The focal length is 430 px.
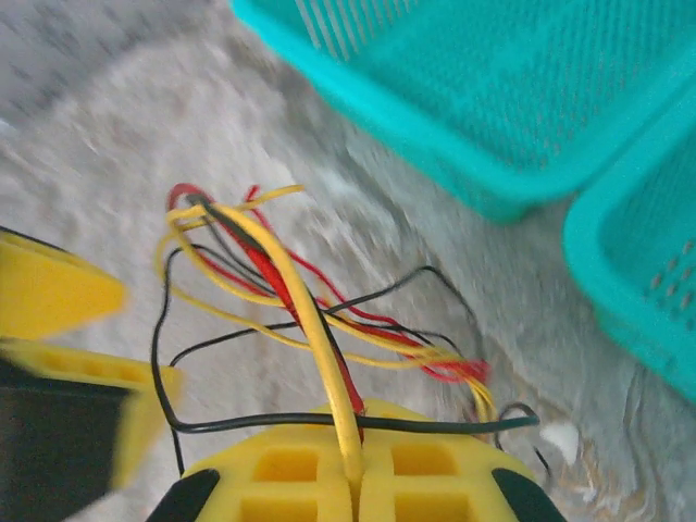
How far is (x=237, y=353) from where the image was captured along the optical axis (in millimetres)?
288

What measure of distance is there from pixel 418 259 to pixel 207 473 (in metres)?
0.241

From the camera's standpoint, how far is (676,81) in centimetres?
18.9

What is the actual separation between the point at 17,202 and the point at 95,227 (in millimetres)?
100

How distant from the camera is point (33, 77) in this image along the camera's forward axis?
0.461 metres

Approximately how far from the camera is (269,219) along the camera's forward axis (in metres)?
0.328

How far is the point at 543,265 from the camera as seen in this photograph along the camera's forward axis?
27.3 cm

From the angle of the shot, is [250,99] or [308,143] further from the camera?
[250,99]

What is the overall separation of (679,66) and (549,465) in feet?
0.679

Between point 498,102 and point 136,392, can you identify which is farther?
point 498,102

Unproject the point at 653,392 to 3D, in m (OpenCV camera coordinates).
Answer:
(0.168, 0.072, 0.233)

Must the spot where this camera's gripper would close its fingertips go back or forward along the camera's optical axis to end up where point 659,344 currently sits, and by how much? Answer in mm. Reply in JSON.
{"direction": "forward", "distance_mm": 54}

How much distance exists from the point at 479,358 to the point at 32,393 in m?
0.221

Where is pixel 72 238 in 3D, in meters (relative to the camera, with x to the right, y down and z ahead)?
(-0.237, -0.019, 0.359)

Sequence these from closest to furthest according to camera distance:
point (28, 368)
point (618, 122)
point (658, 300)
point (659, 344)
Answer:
point (28, 368), point (659, 344), point (618, 122), point (658, 300)

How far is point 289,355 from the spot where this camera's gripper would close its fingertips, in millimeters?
194

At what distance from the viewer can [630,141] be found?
0.181 m

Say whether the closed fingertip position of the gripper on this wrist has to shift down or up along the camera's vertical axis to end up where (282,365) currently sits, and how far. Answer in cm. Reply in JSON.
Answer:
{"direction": "down", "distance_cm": 3.3}

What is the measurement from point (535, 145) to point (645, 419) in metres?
0.189

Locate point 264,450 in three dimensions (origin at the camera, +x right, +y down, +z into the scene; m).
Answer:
(-0.014, 0.032, 0.071)

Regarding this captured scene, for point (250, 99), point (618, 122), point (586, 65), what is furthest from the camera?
point (250, 99)

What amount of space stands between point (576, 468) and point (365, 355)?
0.131 meters

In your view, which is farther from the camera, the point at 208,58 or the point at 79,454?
the point at 208,58

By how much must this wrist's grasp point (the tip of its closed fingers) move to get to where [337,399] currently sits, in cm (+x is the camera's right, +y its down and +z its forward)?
(-0.3, -1.4, -2.8)

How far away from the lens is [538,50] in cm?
34.3

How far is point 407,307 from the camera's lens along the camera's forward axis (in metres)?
0.279

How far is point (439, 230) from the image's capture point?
29.8 cm
